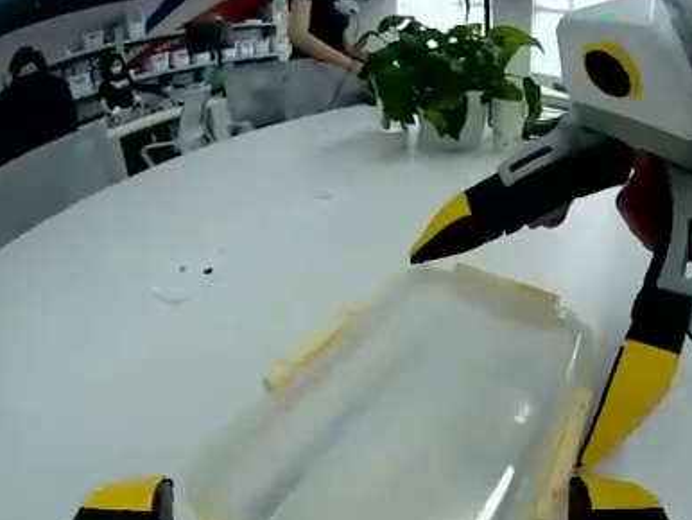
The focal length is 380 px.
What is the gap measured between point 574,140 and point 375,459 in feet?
0.667

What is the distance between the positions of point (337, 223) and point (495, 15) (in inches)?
226.85

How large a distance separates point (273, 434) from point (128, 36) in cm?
571.5

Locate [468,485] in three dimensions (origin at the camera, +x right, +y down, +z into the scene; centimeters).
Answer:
(5.9, 11.1, 15.8)

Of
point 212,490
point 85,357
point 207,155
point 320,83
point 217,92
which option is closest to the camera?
point 212,490

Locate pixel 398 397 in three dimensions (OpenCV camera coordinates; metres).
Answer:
(0.031, 0.081, 0.214)

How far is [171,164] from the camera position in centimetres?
85.1

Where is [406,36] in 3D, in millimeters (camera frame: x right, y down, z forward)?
(97, -414, 608)

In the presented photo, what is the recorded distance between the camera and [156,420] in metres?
0.209

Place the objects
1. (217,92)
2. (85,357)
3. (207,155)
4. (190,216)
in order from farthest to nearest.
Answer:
1. (217,92)
2. (207,155)
3. (190,216)
4. (85,357)

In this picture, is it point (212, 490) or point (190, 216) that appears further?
point (190, 216)

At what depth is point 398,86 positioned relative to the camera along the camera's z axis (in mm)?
648

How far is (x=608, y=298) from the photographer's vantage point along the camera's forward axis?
28.0 cm

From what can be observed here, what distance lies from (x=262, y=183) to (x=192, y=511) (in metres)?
0.510

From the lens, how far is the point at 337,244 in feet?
1.280

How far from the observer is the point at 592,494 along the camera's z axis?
2.92 inches

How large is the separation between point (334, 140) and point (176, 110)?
2.437 m

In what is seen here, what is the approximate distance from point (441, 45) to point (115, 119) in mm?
3926

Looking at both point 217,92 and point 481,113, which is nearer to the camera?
point 481,113

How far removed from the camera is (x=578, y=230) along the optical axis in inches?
15.57

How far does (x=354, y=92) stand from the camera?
4.749 ft

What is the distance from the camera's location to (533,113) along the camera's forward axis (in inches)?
26.46

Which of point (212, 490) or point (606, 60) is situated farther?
point (212, 490)
